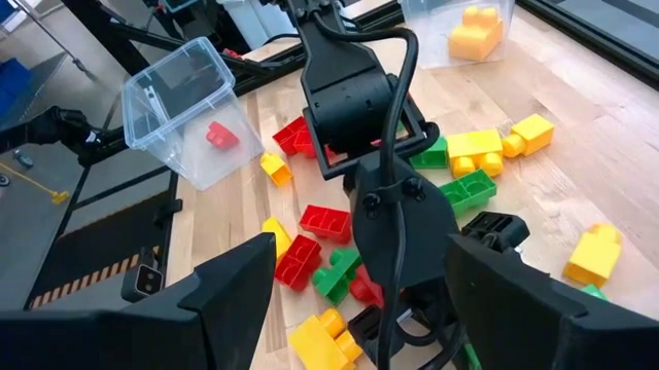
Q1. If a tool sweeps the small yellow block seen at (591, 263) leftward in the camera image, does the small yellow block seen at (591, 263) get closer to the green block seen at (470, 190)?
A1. Yes.

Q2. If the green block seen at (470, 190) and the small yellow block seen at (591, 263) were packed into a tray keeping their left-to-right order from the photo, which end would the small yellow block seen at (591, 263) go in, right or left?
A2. Right.

